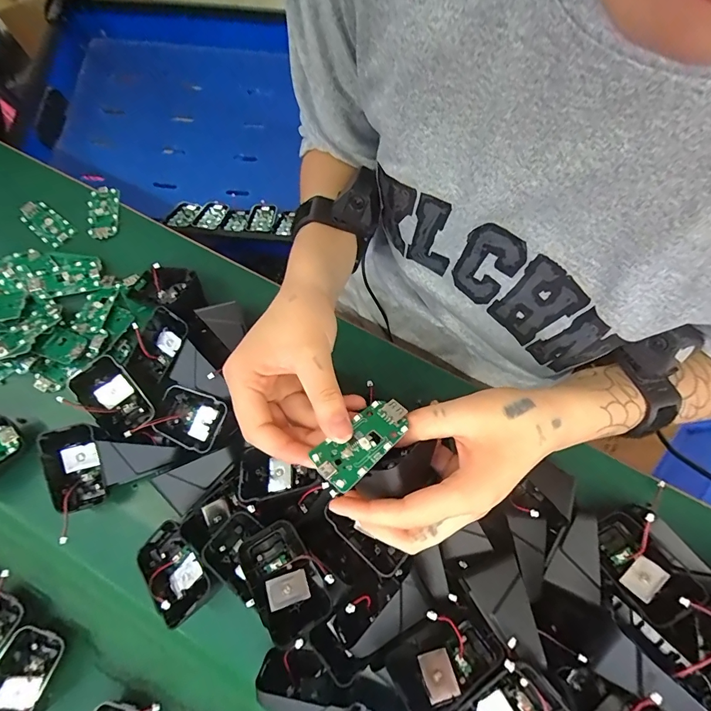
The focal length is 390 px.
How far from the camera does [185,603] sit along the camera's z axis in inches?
11.33

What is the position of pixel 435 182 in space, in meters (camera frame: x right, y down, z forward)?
(0.051, -0.110, 0.249)

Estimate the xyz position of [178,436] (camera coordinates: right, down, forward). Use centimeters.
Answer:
(-15.0, 6.8, 33.1)

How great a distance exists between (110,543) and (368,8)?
43.8 cm

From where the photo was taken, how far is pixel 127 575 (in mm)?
339

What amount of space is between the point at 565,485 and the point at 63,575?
1.418ft

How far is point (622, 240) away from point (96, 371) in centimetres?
39.8

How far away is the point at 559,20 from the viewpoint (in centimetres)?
15.6

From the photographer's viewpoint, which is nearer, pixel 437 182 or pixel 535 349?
pixel 437 182

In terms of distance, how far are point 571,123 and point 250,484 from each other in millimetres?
306

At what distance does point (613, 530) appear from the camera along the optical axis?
1.021 ft

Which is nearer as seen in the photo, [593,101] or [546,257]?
[593,101]

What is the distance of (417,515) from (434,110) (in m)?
0.227

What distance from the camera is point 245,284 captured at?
15.70 inches

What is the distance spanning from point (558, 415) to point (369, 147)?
0.263 metres

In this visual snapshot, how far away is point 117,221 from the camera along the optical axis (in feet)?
1.394

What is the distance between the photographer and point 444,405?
0.244 m

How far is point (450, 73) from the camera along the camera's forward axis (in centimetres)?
19.8

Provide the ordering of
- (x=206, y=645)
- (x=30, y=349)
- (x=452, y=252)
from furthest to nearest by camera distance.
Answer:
(x=30, y=349) → (x=206, y=645) → (x=452, y=252)

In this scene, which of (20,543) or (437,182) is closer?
(437,182)

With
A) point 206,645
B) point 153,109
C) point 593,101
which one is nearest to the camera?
point 593,101

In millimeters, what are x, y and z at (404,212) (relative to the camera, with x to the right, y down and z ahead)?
(36, -104, 284)

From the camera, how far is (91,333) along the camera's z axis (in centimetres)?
37.4
